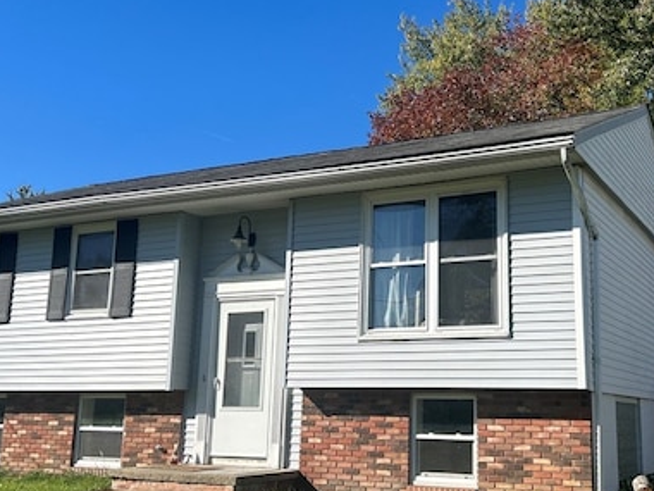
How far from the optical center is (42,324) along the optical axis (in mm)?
12619

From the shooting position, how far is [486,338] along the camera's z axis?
28.4ft

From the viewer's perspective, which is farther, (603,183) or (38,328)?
(38,328)

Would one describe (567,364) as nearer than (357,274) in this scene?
Yes

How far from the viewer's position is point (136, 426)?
460 inches

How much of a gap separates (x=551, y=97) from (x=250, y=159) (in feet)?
40.2

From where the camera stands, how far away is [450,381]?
8.80 meters

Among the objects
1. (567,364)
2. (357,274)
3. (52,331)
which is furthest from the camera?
(52,331)

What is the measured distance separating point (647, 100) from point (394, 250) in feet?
45.0

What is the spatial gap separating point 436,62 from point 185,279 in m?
24.2

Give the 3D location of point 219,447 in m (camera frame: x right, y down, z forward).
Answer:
(-1.46, 2.76, 10.96)

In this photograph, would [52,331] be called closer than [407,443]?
No

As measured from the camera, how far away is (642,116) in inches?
471

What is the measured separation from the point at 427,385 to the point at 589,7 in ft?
58.4

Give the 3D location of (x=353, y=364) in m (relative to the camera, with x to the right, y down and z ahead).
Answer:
(0.33, 1.44, 9.55)

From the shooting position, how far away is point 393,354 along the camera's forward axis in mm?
9273

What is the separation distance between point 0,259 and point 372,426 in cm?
723

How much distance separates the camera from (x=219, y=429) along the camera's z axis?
1104cm

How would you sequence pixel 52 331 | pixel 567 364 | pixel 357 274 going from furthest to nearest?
pixel 52 331 > pixel 357 274 > pixel 567 364

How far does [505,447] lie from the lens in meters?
8.56

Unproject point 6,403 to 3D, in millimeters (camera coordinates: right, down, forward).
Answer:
(-5153, 2556, 13190)

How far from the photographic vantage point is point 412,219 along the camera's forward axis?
9568 mm

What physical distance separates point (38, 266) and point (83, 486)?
389 centimetres
